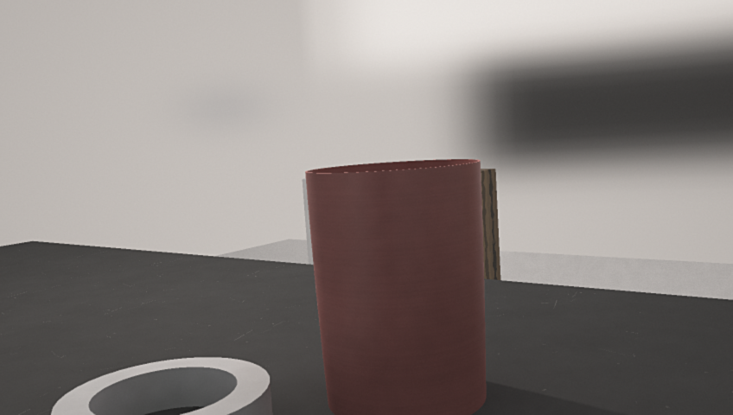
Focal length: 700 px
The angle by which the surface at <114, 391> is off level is 90 deg.
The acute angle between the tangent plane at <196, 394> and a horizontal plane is 90 deg.
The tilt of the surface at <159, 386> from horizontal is 90 deg.
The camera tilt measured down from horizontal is 6 deg.
